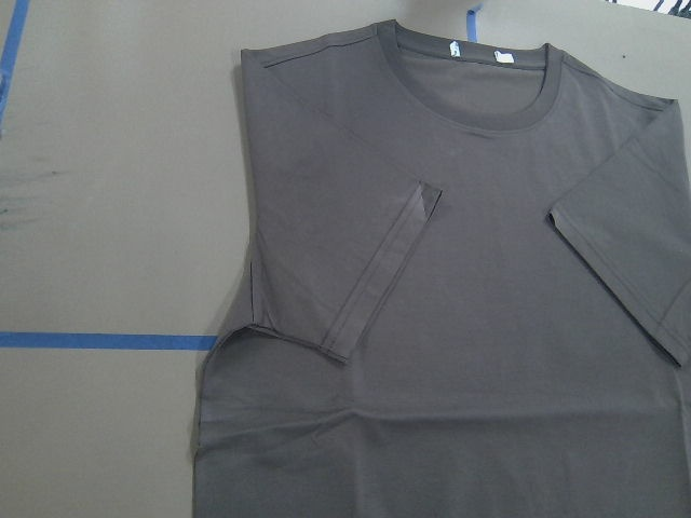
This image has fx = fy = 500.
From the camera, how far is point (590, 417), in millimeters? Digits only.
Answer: 398
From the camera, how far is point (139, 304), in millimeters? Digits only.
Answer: 348
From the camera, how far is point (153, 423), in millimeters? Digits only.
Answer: 326
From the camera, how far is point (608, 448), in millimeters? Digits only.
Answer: 393
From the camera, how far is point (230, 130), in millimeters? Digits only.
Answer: 408
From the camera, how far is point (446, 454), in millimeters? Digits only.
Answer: 363
